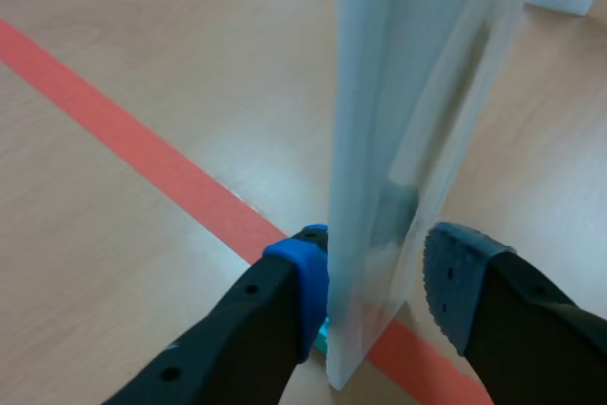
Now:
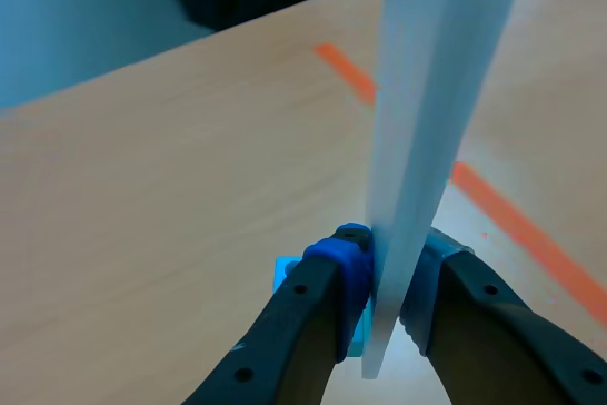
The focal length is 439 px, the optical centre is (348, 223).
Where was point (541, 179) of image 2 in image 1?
[162, 70]
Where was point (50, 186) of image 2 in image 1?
out of view
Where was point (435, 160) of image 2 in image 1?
moved
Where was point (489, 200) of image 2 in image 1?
[82, 108]
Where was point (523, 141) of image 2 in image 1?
[144, 27]
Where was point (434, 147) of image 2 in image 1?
moved
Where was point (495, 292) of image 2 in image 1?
on the gripper
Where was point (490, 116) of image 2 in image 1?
[104, 1]
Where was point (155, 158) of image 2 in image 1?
out of view
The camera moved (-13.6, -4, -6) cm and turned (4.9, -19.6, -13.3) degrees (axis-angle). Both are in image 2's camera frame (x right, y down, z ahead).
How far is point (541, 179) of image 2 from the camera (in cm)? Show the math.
In image 1: (162, 70)
Lens distortion: small
Corrected for the turn = (162, 70) rotated by (-4.9, 19.6, 13.3) degrees = (355, 101)
Disparity in x = 355 - 541 = -186 px
Pixels from centre = 355 - 348 = 7 px
Depth = (focal length · move right - pixels from centre · move ahead) / disparity = (439 · (-13.6) - 7 · (-6)) / (-186) = (-5970.4 - (-42)) / (-186) = -5928.4 / (-186) = 31.9 cm
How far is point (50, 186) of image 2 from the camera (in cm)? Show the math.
In image 1: out of view, so can't triangulate
Depth by eye ≈ 35.2 cm
